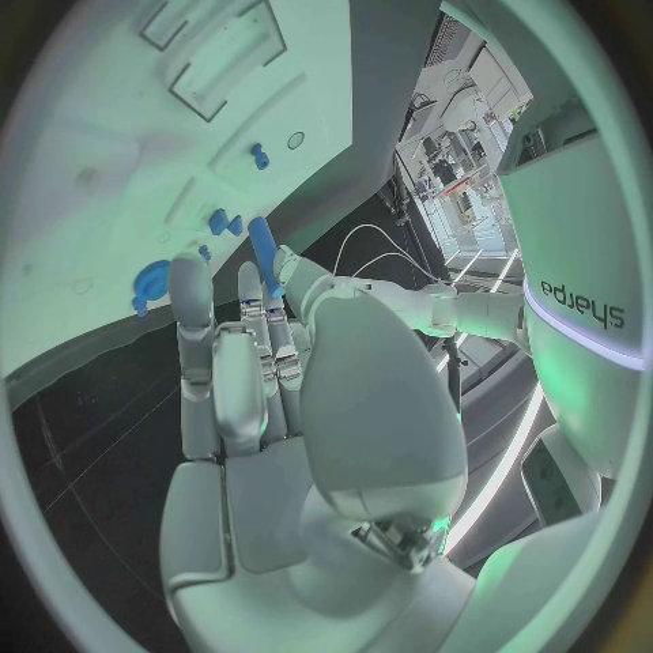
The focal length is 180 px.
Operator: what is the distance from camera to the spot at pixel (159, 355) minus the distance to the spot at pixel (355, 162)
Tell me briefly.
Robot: It's 11.9 inches deeper.
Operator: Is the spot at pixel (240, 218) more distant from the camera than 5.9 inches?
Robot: yes
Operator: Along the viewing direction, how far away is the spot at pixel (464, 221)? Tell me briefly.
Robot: Depth: 85.5 inches.
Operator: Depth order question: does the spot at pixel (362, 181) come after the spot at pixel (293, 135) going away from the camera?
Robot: yes
